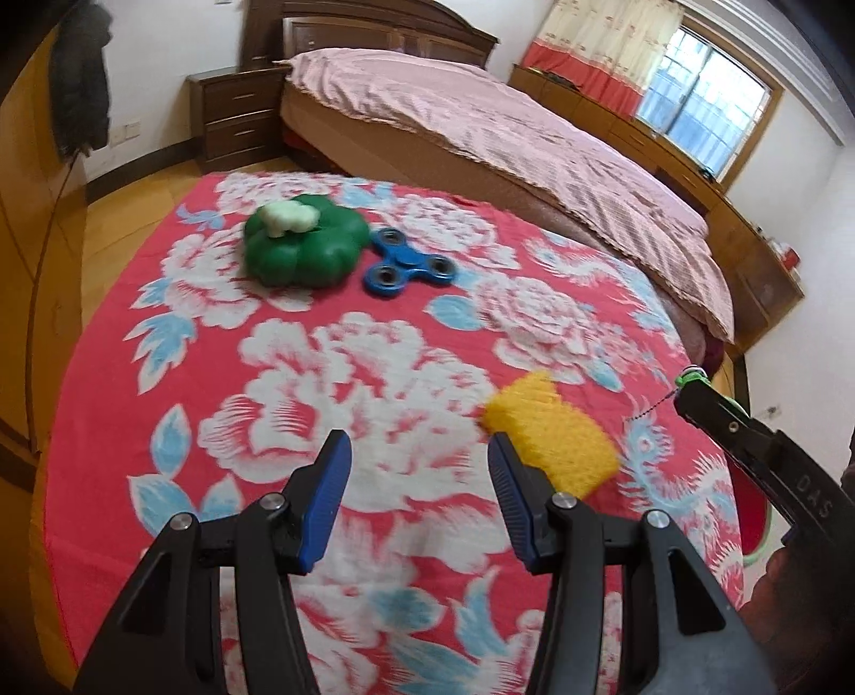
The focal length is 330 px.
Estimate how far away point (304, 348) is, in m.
0.179
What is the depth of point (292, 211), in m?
0.182
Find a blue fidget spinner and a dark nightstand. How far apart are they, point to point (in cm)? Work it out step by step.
Blue fidget spinner: pixel (409, 263), depth ≈ 22.9 cm
Dark nightstand: pixel (234, 115), depth ≈ 99.2 cm
Offset in the image plane ≈ 130.2 cm
Depth offset = 99.2 - 22.9 = 76.3 cm
Total distance = √(offset in the image plane² + depth offset²) = √(130.2² + 76.3²) = 150.9 cm
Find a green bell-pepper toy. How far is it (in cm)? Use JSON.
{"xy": [301, 245], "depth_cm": 18.9}
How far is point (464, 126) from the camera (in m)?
0.795
